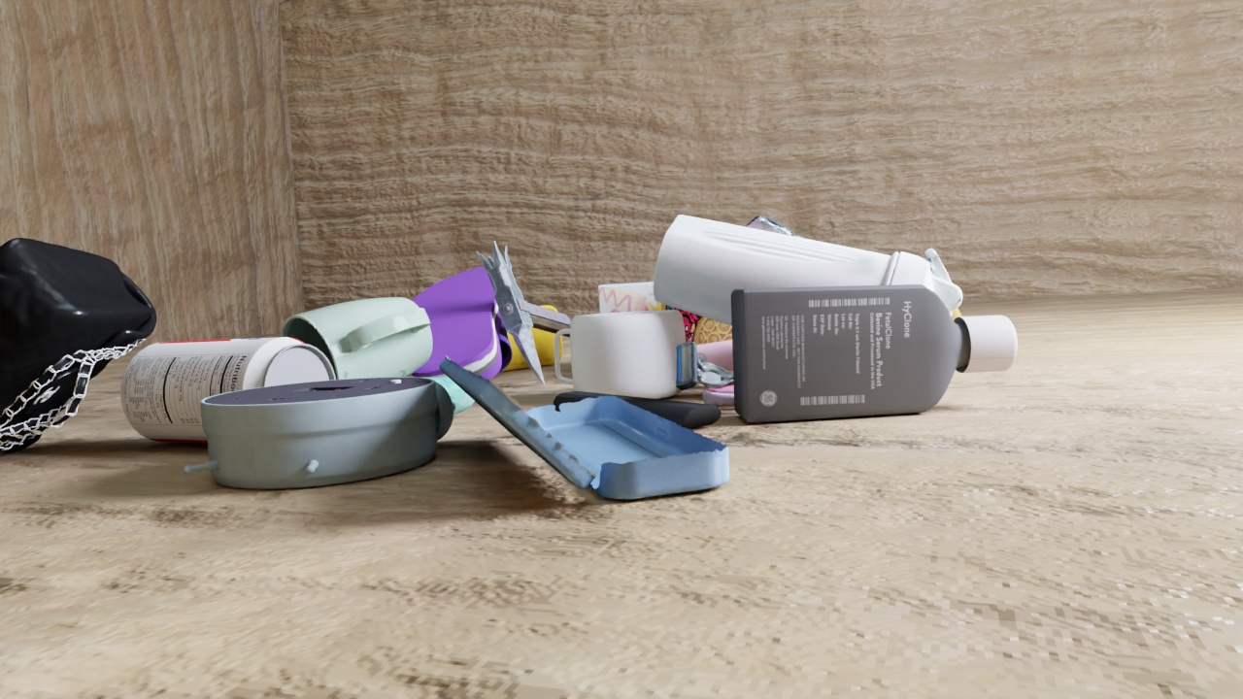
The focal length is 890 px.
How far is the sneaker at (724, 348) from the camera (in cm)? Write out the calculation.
Edge pixels: (697, 350), (960, 316)
Real size across the line of sight ~ 24.9 cm
Apparent size = sqrt((960 - 697)**2 + (350 - 316)**2) = 265 px
Depth = focal length * real size / apparent size = 890 * 24.9 / 265 = 83.6 cm
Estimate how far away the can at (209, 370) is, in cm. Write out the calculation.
Edge pixels: (121, 386), (336, 377)
Real size across the line of sight ~ 14.3 cm
Apparent size = sqrt((336 - 121)**2 + (386 - 377)**2) = 215 px
Depth = focal length * real size / apparent size = 890 * 14.3 / 215 = 59.2 cm
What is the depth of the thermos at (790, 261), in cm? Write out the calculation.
Edge pixels: (656, 263), (960, 304)
Real size across the line of sight ~ 23.3 cm
Apparent size = sqrt((960 - 656)**2 + (304 - 263)**2) = 307 px
Depth = focal length * real size / apparent size = 890 * 23.3 / 307 = 67.5 cm
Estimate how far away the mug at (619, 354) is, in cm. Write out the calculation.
Edge pixels: (554, 341), (684, 341)
Real size across the line of sight ~ 10.6 cm
Apparent size = 684 - 554 = 130 px
Depth = focal length * real size / apparent size = 890 * 10.6 / 130 = 72.6 cm
